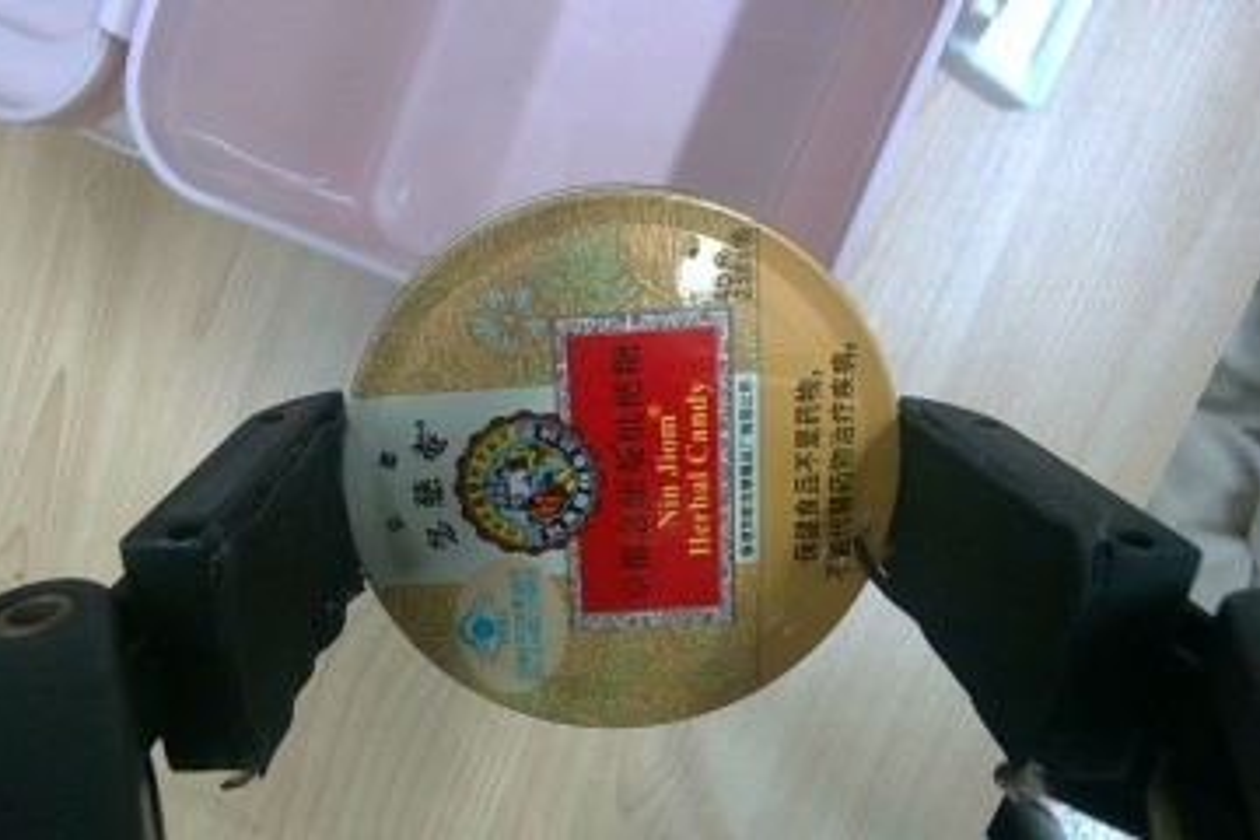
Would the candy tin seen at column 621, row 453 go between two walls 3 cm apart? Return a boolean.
False
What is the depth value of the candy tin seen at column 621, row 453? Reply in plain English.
Maybe 9.0 cm.
